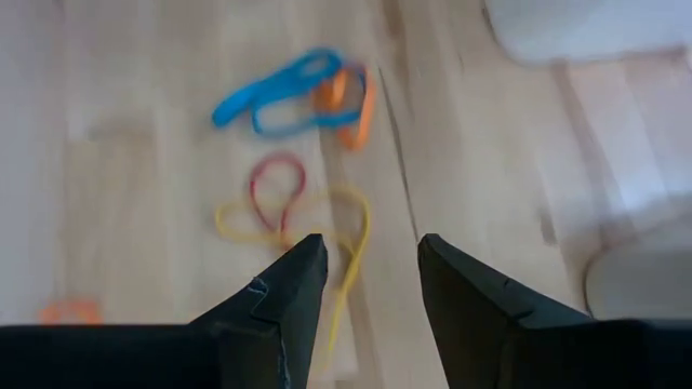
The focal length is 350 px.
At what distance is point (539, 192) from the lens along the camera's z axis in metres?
0.215

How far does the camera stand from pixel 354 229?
194 mm

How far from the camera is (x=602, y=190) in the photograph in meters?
0.221

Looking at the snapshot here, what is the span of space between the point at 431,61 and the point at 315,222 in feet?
0.416

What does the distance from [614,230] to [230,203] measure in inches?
9.07

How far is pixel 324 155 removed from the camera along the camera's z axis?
7.91 inches

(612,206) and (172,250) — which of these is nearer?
(172,250)

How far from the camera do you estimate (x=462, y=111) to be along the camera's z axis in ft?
0.719

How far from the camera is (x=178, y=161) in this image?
18.9 centimetres

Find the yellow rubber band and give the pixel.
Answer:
(364, 229)

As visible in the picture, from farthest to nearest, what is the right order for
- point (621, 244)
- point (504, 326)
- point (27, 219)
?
point (621, 244) → point (27, 219) → point (504, 326)

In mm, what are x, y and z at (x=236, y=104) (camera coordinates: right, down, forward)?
(-59, -48, 190)

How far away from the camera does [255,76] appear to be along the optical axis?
0.205 meters

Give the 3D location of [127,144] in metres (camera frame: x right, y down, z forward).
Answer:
(-0.117, -0.026, 0.187)

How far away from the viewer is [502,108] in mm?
224

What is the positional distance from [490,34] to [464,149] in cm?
8.6

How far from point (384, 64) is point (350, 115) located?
0.146 feet

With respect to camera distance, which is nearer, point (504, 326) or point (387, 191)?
point (504, 326)
